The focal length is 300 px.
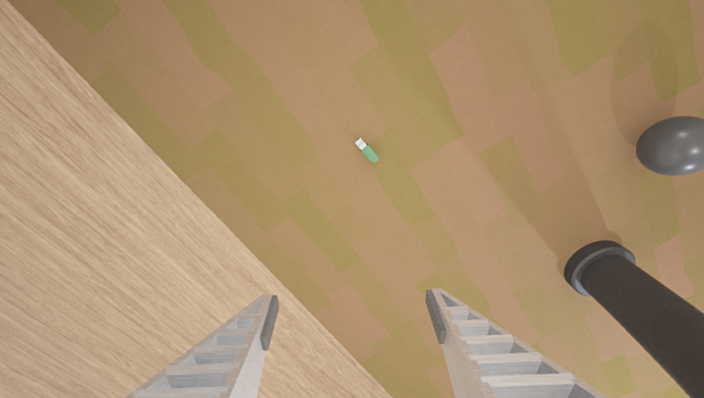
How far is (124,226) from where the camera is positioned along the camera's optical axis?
3.523 feet

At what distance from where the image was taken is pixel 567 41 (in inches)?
12.40

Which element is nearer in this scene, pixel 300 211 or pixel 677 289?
pixel 300 211

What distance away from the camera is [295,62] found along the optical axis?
0.314 meters

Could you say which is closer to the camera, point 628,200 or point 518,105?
point 518,105

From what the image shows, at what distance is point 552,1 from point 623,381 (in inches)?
27.20

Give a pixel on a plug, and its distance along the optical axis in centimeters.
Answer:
(367, 150), 34.6 centimeters

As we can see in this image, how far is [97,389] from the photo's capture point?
1.443 meters

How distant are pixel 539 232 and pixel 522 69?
0.734ft

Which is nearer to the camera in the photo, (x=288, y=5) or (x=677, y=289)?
(x=288, y=5)

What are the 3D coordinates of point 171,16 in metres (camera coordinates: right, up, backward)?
(-0.178, 0.180, -0.292)

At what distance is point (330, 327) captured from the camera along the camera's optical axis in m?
0.479

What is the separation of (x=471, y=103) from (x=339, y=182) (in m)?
0.180

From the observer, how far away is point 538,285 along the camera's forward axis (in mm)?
458

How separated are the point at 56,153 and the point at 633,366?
1.593 meters

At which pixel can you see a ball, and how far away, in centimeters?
[672, 146], 31.4 centimeters

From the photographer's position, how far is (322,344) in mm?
1369

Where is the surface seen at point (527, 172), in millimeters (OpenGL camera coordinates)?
(223, 34, -377)

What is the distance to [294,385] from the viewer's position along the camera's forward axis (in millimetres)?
1487
